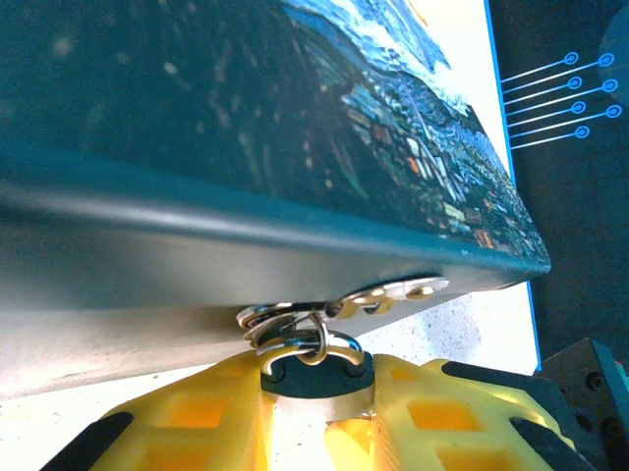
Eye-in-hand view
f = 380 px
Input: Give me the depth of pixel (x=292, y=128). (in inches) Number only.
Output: 2.0
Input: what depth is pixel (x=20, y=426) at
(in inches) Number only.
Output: 4.0
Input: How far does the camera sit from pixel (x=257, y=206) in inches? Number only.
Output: 1.6
